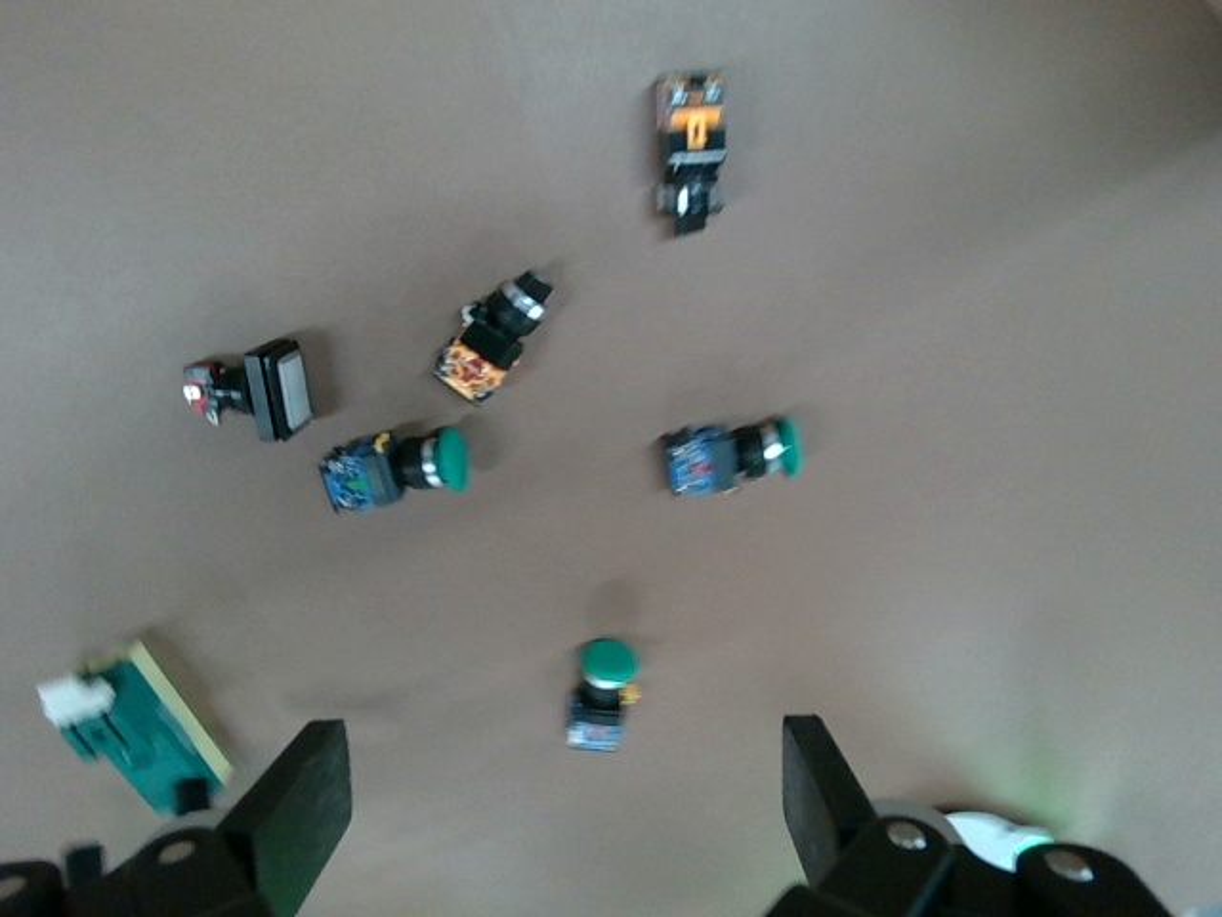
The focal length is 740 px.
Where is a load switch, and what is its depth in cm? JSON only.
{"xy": [132, 723], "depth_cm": 46.0}
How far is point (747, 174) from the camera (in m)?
0.401
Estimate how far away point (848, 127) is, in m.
0.396
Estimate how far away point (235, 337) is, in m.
0.412
